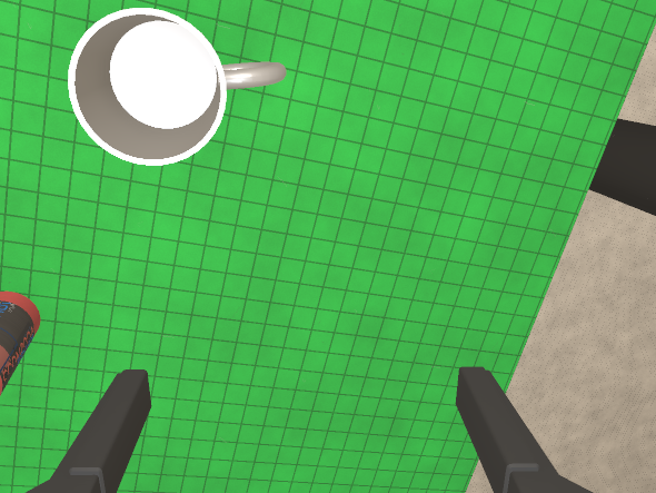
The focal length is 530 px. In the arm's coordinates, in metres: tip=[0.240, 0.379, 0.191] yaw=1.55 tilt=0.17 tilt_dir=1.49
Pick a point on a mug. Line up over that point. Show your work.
Mug: at (153, 86)
Spot straight below the gripper: (242, 169)
Gap right in the picture ≈ -0.056 m
Gap up in the picture ≈ 0.060 m
Picture right, in the arm's axes = (cos(yaw), sin(yaw)) = (cos(1.55), sin(1.55)) = (0.021, 1.000)
Picture up, in the arm's axes = (-sin(yaw), cos(yaw)) = (-1.000, 0.021)
Move = gap right · picture right + gap up · picture up = -0.056 · (0.021, 1.000) + 0.060 · (-1.000, 0.021) = (-0.061, -0.055) m
New position = tip + move = (0.240, 0.379) + (-0.061, -0.055) = (0.179, 0.324) m
Distance to move = √((-0.061)² + (-0.055)²) = 0.082 m
Lined up already (within 0.02 m)? 0.082 ≥ 0.02, so no
